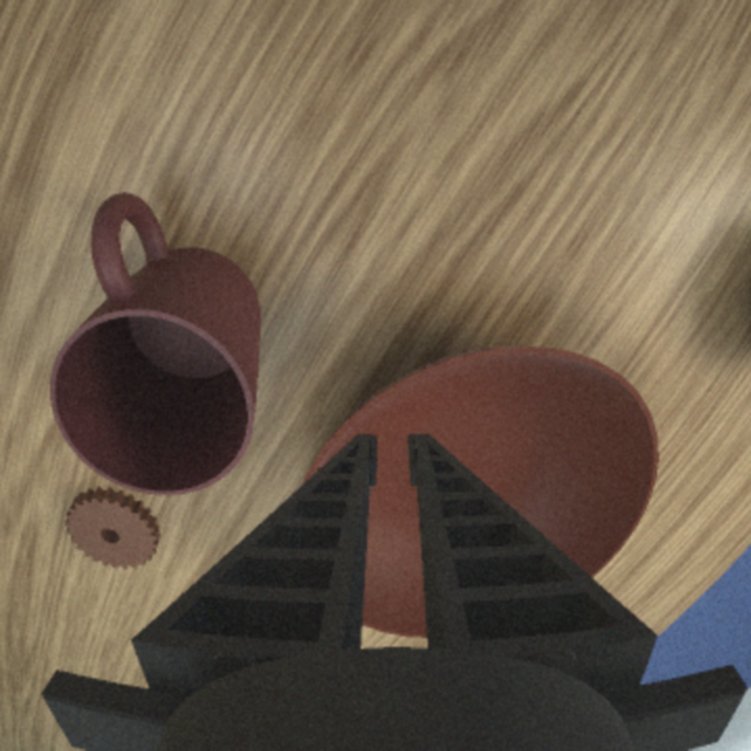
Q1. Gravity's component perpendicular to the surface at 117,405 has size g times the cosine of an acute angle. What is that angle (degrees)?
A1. 88°

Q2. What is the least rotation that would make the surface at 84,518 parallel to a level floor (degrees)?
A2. 1°

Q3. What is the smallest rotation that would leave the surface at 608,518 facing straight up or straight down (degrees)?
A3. 60°

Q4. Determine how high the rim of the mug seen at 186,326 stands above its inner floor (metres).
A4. 0.081 m

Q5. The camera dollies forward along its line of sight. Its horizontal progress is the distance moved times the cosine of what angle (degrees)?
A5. 61°

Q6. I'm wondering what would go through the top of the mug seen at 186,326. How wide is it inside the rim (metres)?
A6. 0.066 m

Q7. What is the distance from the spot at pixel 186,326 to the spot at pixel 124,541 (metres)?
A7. 0.195 m

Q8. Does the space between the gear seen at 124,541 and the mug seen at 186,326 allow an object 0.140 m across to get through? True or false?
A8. False

